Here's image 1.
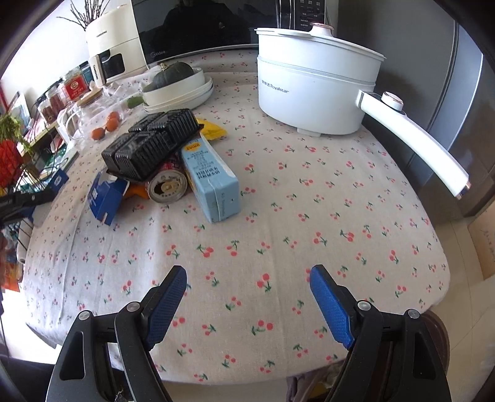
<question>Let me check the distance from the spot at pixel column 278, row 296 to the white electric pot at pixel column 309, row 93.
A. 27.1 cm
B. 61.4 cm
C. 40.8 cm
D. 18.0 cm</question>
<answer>A</answer>
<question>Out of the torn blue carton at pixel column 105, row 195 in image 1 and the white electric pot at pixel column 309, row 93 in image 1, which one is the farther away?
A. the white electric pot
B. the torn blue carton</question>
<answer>A</answer>
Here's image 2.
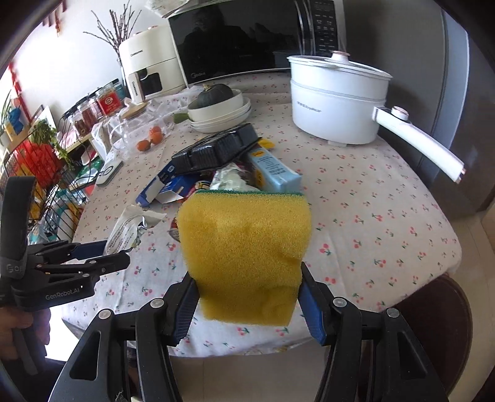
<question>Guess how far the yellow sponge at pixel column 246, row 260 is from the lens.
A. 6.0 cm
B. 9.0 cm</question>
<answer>B</answer>
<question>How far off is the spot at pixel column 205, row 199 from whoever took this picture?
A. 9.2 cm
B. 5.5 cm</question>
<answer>A</answer>
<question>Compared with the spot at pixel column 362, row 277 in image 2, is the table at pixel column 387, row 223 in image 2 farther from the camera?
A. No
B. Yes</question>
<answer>B</answer>
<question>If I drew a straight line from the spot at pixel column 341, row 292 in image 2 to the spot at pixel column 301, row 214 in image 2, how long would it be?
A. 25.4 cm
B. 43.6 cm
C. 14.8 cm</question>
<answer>C</answer>
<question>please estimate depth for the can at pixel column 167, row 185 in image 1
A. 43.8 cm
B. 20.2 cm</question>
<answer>B</answer>
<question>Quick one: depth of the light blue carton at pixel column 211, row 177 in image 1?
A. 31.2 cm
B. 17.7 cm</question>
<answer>B</answer>
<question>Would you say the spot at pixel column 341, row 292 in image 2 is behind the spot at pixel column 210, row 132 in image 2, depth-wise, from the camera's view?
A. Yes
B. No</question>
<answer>B</answer>
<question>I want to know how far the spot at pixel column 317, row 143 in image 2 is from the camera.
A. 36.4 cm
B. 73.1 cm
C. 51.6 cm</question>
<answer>A</answer>
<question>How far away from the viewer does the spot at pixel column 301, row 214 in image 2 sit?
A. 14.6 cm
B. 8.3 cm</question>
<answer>B</answer>
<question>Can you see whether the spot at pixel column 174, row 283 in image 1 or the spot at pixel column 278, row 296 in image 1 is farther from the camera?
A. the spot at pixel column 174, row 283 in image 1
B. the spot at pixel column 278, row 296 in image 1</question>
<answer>B</answer>
